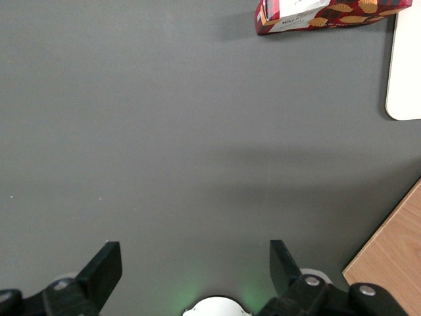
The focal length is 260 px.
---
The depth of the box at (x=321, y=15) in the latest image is 41.7cm.
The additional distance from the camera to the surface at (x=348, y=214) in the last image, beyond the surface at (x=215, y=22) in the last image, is 10.8cm.
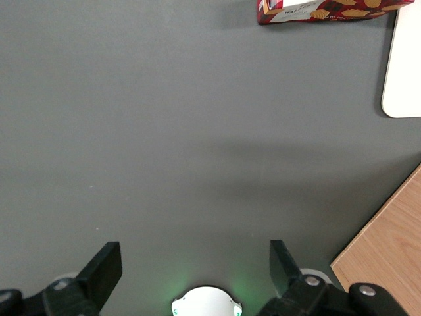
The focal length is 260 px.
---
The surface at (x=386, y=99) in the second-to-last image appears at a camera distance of 49.4cm.
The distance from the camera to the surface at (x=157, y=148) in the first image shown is 54.3cm.
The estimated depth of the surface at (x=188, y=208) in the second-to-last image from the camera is 58.4cm.
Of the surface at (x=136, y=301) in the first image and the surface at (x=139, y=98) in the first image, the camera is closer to the surface at (x=139, y=98) in the first image.
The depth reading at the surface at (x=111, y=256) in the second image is 13.6cm.
